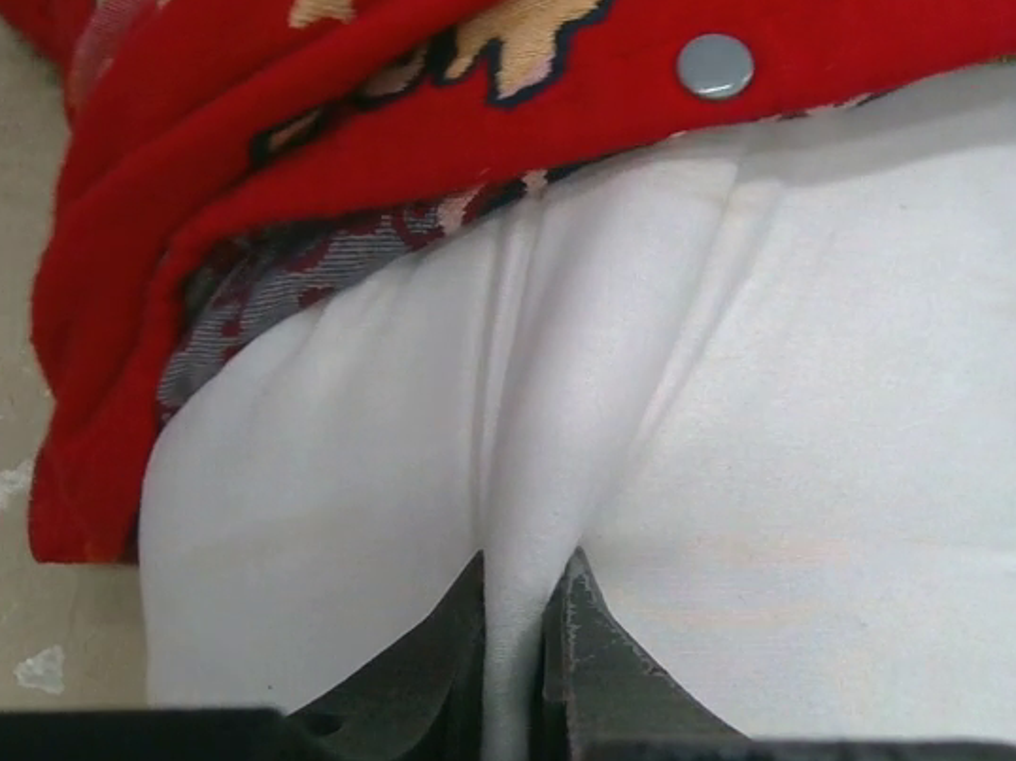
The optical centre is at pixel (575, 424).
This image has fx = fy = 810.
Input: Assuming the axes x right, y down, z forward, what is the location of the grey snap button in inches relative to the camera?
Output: (1.0, -2.6, 5.8)
